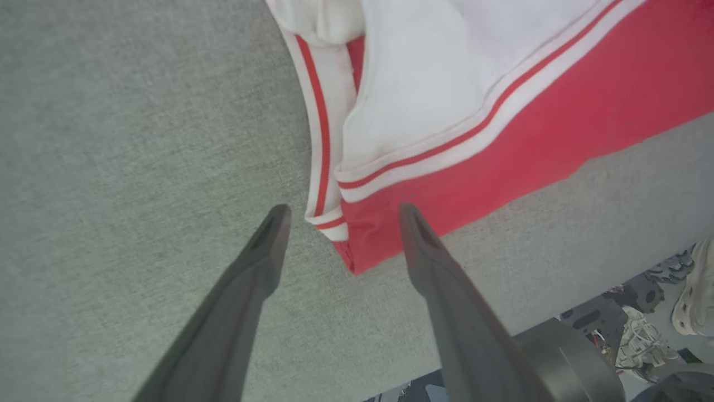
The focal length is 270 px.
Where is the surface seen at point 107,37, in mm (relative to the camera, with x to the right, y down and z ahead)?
(-103, -64, 105)

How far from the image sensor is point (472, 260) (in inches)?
6.36

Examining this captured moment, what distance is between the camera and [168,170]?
11.9 cm

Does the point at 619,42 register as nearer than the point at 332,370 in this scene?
Yes

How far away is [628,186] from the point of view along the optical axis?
0.168 metres

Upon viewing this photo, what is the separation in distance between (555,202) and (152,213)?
216 mm

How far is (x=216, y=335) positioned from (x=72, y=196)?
0.378 feet

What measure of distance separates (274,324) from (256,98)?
0.117 m

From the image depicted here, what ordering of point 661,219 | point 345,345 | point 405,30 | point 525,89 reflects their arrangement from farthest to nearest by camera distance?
point 661,219, point 345,345, point 525,89, point 405,30

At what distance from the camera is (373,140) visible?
113 mm

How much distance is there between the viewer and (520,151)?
0.453ft

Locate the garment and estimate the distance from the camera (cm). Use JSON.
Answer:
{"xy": [502, 128], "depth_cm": 12.4}

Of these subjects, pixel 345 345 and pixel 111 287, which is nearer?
pixel 111 287

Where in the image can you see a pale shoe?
[695,295]

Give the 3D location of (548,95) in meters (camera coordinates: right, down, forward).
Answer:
(0.095, -0.048, 0.132)

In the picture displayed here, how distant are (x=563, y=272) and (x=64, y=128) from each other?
287mm

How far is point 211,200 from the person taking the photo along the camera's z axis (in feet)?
0.410

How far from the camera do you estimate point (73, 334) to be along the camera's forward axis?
0.431 ft

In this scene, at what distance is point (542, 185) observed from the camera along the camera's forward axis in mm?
152
